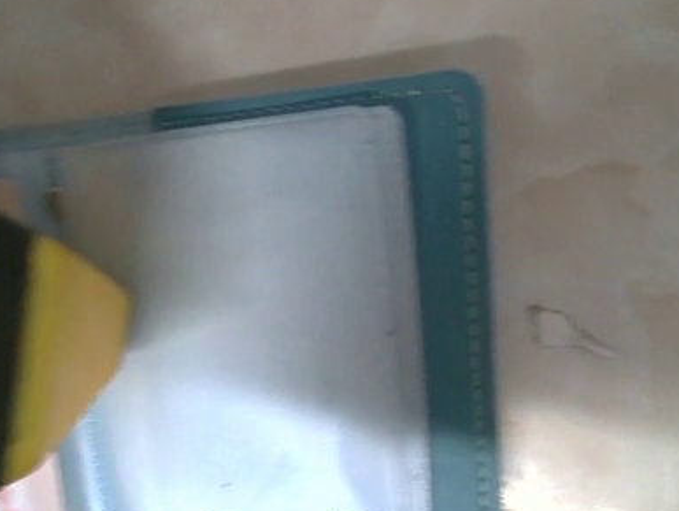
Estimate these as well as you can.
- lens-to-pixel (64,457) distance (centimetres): 13.9
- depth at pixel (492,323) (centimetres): 12.8
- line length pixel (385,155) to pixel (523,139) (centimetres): 2.4
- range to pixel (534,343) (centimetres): 12.8
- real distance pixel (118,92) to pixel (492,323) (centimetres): 8.2
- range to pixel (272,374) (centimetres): 13.5
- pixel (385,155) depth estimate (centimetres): 12.6
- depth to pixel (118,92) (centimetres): 13.0
